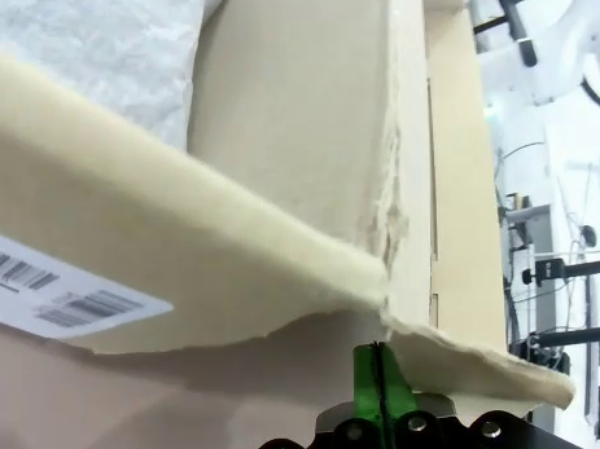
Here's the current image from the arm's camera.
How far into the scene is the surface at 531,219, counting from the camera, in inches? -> I'd say 40.4 inches.
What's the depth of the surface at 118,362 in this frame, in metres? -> The depth is 0.149 metres.
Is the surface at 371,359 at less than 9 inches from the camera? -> Yes
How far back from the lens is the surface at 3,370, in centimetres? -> Approximately 11.8 centimetres.
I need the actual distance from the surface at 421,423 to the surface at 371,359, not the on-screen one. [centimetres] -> Just about 3.7 centimetres.
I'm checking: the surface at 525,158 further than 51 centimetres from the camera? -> Yes
